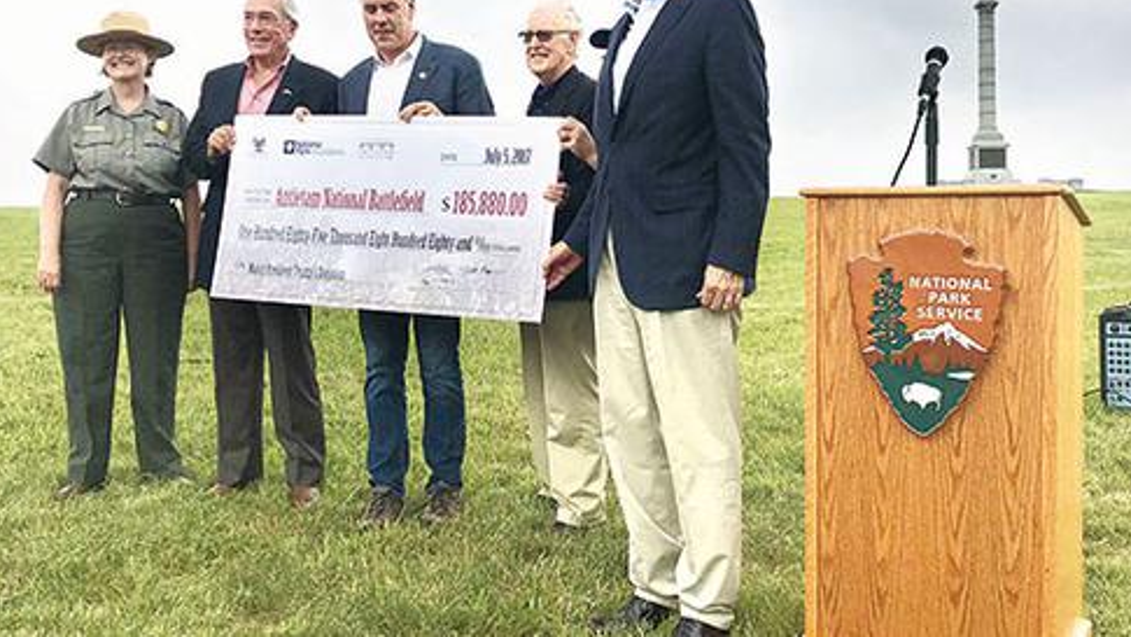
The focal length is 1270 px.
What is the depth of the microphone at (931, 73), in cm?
356.1
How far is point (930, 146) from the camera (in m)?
3.552
